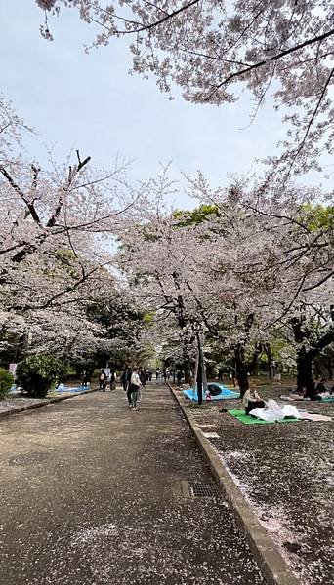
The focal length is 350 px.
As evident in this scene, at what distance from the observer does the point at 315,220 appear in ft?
24.0

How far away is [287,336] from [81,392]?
1297 centimetres

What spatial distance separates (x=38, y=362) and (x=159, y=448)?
33.9 ft

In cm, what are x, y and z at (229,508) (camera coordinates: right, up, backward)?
(63, -219, -351)

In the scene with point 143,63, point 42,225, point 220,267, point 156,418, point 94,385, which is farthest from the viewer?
point 94,385

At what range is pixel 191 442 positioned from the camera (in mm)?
6773

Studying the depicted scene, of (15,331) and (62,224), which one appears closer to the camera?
(62,224)

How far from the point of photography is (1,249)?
7.78 meters

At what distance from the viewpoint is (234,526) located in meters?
3.13

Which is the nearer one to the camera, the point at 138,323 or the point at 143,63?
the point at 143,63

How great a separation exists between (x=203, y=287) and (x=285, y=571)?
23.0ft

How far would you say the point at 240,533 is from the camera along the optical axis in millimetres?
2977

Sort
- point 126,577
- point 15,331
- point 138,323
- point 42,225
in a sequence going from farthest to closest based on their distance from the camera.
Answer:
point 138,323 → point 15,331 → point 42,225 → point 126,577

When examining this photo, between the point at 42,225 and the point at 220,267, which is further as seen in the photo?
the point at 42,225

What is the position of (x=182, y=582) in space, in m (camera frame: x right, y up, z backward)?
(0.10, -1.88, -2.25)

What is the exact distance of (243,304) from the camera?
7.09 m

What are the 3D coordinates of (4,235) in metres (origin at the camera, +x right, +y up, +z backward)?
(-3.64, 1.28, -7.76)

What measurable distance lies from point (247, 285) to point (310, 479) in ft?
9.05

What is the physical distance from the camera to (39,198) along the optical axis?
7.71 m

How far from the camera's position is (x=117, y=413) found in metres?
10.9

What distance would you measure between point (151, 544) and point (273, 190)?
16.3ft

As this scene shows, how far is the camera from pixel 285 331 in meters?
20.8

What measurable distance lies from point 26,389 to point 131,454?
36.7ft
